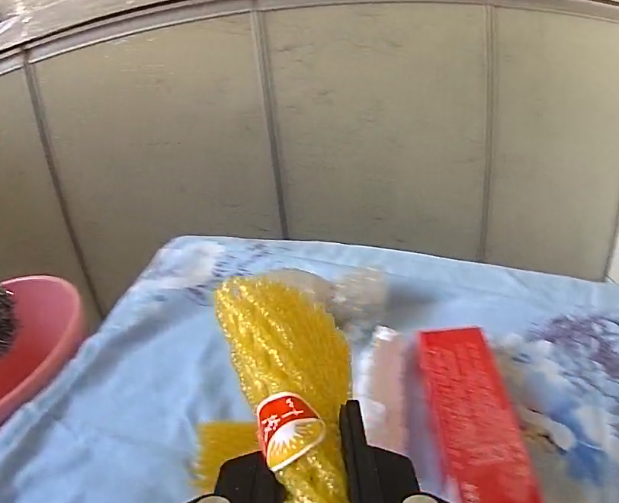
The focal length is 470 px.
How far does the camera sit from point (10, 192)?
0.740 metres

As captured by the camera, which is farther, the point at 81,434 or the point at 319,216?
the point at 319,216

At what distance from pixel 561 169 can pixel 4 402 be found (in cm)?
98.1

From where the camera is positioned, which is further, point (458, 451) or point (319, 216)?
point (319, 216)

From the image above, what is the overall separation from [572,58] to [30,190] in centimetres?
104.1

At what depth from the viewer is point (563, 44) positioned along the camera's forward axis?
0.734 metres

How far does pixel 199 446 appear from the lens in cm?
21.9

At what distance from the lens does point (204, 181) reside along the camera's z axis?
2.602ft

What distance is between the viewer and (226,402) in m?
0.271

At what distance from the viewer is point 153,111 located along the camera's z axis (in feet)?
2.369

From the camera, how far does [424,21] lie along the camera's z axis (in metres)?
0.702

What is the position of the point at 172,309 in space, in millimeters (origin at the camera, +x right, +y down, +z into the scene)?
(-106, 44, 352)

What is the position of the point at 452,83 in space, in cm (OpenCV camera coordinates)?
(24.6, -29.7, 75.8)

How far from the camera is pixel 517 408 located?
24.3 cm

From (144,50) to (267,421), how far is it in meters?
0.730

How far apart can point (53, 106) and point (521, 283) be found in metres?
0.745

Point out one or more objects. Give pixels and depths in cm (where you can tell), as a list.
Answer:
- long yellow foam net (290, 351)
- bucket (8, 389)
- red box (473, 420): 21.4 cm
- small yellow net (221, 443)

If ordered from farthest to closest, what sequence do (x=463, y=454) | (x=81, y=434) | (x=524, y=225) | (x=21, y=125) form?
(x=524, y=225) > (x=21, y=125) > (x=81, y=434) > (x=463, y=454)
